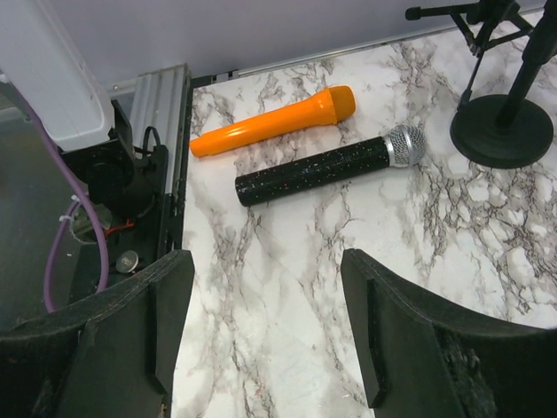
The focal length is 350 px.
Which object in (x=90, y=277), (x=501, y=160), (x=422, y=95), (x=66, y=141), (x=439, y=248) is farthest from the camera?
(x=422, y=95)

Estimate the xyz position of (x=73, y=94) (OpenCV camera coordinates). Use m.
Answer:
(-0.185, -0.103, 0.312)

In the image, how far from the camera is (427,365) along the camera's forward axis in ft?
0.212

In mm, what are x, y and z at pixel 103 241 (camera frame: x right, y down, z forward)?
(-207, 39, 411)

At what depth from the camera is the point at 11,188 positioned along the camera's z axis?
558 mm

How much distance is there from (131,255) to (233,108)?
0.269 metres

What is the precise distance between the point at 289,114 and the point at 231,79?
205 mm

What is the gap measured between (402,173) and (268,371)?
0.274m

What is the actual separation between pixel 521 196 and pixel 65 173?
1.628ft

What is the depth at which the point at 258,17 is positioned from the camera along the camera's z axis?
0.567m

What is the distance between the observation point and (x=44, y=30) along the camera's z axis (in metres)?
0.270

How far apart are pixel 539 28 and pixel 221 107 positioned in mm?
409

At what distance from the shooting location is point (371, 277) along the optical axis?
10.6cm

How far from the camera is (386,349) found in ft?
0.293

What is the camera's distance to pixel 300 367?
0.339 meters

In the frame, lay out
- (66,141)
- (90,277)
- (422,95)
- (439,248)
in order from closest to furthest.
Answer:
(66,141), (439,248), (90,277), (422,95)

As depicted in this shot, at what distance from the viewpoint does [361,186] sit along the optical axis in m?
0.429

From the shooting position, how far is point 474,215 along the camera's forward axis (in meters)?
0.381

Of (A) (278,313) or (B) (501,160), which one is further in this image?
(B) (501,160)

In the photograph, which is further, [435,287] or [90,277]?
[90,277]

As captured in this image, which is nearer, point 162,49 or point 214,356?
point 214,356

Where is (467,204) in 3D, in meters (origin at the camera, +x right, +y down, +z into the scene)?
(0.214, -0.005, 0.389)

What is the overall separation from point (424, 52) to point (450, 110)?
4.89 inches
